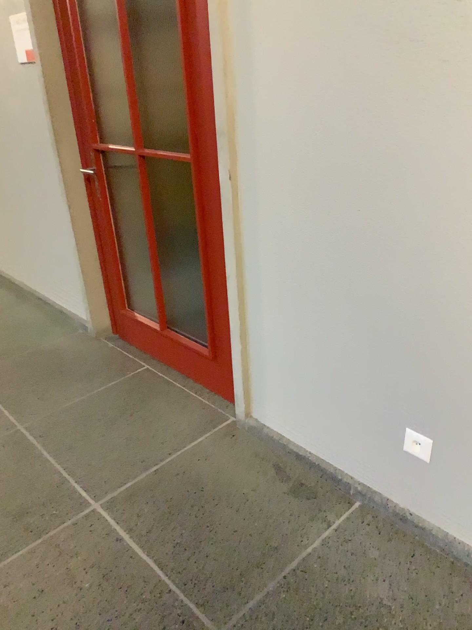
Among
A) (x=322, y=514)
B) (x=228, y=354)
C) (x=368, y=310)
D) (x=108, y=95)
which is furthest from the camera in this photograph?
(x=108, y=95)

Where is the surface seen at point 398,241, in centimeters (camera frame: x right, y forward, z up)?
(44, 142, 18)

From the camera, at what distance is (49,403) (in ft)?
8.25

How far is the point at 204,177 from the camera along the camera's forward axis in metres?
2.01

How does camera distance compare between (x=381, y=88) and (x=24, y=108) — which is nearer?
(x=381, y=88)

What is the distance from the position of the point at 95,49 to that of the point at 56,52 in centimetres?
23

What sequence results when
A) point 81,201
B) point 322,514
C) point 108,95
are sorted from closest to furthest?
point 322,514, point 108,95, point 81,201

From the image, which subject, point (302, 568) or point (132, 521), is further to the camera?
point (132, 521)

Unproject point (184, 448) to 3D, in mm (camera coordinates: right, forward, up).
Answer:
(-209, 2168, -579)

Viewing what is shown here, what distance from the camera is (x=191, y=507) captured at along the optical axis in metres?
1.87

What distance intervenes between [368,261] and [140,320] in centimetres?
162

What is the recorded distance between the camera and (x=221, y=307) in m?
2.22

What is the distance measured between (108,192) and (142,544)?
1.79m

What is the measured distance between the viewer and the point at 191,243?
3.52m

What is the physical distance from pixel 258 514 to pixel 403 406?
0.65m

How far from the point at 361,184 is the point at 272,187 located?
1.12ft

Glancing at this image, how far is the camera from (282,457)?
206 centimetres

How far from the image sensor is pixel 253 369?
6.86 ft

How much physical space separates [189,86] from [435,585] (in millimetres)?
1804

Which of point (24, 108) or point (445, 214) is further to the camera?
point (24, 108)

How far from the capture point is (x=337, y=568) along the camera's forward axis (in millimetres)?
1609

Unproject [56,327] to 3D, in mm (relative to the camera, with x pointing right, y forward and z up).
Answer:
(-1124, 3295, -121)

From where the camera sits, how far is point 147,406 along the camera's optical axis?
2.46 m
